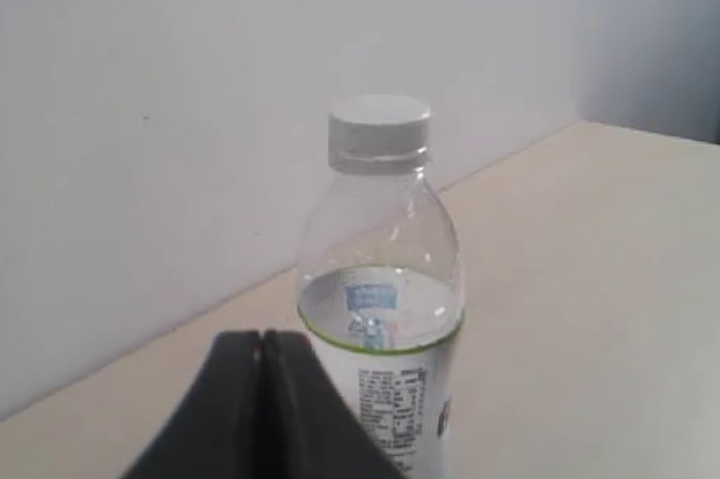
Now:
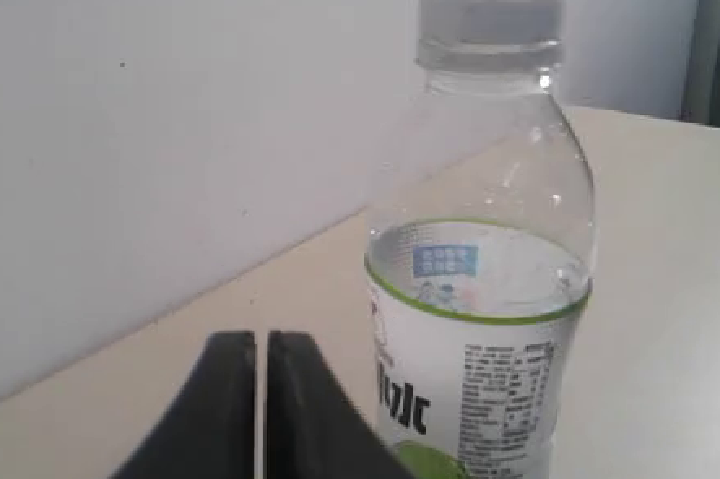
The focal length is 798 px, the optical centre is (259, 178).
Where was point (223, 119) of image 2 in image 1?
[235, 153]
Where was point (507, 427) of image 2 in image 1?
[396, 431]
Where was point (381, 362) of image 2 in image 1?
hidden
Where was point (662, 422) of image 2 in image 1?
[589, 427]
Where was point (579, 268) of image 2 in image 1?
[450, 309]
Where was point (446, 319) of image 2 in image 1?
[342, 349]
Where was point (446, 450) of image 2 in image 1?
hidden
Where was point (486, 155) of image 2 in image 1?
[375, 230]
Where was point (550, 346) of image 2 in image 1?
[422, 371]
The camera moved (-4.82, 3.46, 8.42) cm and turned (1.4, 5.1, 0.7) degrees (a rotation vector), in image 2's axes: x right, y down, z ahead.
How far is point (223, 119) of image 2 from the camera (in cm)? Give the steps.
In image 1: (235, 153)
Lens distortion: small
Without the rotation = (235, 153) rotated by (-1.4, -5.1, -0.7) degrees = (163, 173)
Disparity in x = 163 − 223 = -60 px
Pixels from centre = 163 − 259 = -96 px
Depth = (focal length × move right − pixels from centre × move ahead) / disparity = (798 × (-4.82) − (-96) × 8.42) / (-60) = (-3846.36 − (-808.32)) / (-60) = -3038.04 / (-60) = 50.6 cm
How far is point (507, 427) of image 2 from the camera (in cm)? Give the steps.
In image 1: (396, 431)
Lens distortion: small
Without the rotation = (396, 431) rotated by (-1.4, -5.1, -0.7) degrees = (328, 448)
Disparity in x = 328 − 507 = -179 px
Pixels from centre = 328 − 259 = 69 px
Depth = (focal length × move right − pixels from centre × move ahead) / disparity = (798 × (-4.82) − 69 × 8.42) / (-179) = (-3846.36 − 580.98) / (-179) = -4427.34 / (-179) = 24.7 cm
